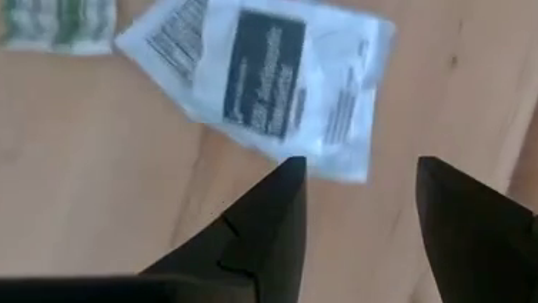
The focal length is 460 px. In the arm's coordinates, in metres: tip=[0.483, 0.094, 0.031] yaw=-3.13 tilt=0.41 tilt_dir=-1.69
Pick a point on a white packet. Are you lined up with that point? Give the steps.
White packet: pixel (266, 76)
Spot straight below the gripper: (348, 158)
Error right in the image ≈ -0.026 m
Error up in the image ≈ 0.025 m
Image right, in the arm's axes = (cos(yaw), sin(yaw)) = (cos(-3.13), sin(-3.13)) = (-1.000, -0.012)
Image up, in the arm's axes = (-sin(yaw), cos(yaw)) = (0.012, -1.000)
Move = error right · image right + error up · image up = -0.026 · (-1.000, -0.012) + 0.025 · (0.012, -1.000) = (0.026, -0.025) m
New position = tip + move = (0.483, 0.094) + (0.026, -0.025) = (0.509, 0.069) m
Length of the move = √(0.026² + (-0.025)²) = 0.036 m
Lined up (within 0.02 m)? 0.036 ≥ 0.02, so no
